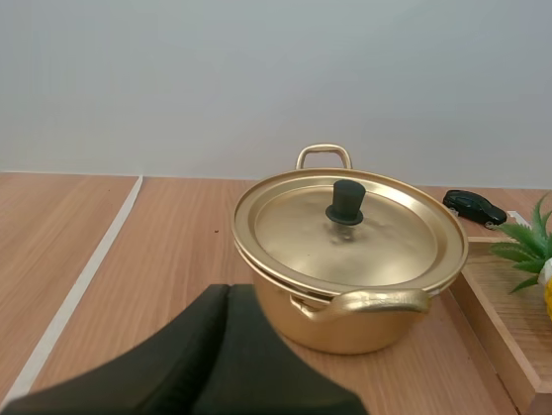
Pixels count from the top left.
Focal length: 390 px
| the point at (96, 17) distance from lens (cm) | 39.7 |
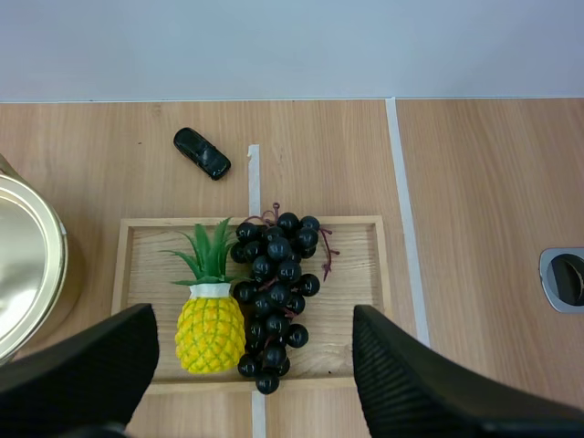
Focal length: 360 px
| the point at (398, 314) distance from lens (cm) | 36.2 |
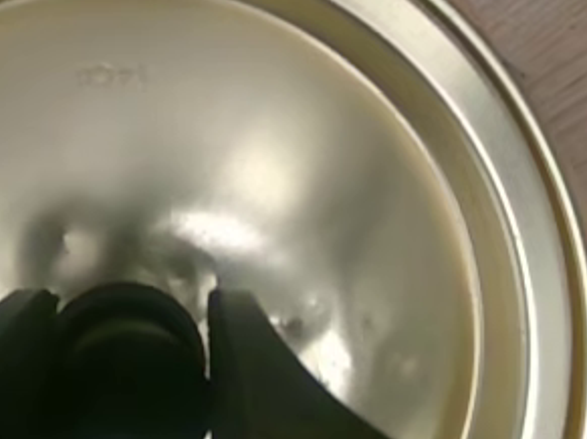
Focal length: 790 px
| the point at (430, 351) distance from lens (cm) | 15.6 |
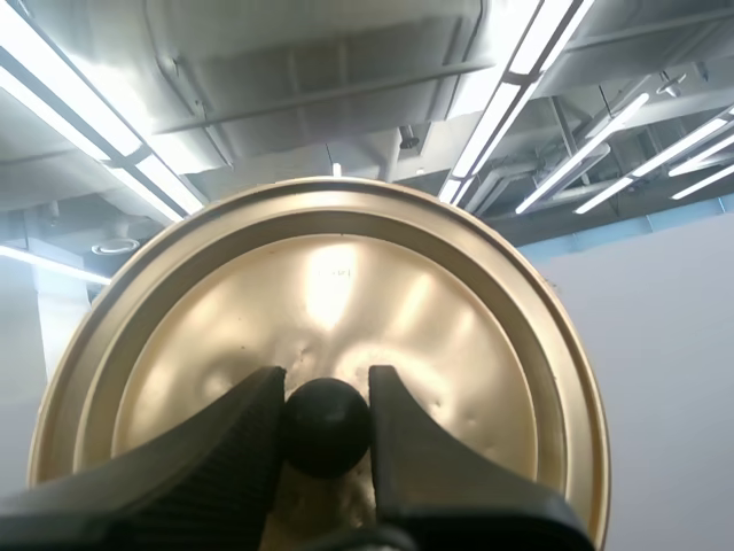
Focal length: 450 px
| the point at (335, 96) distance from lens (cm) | 213.6 |
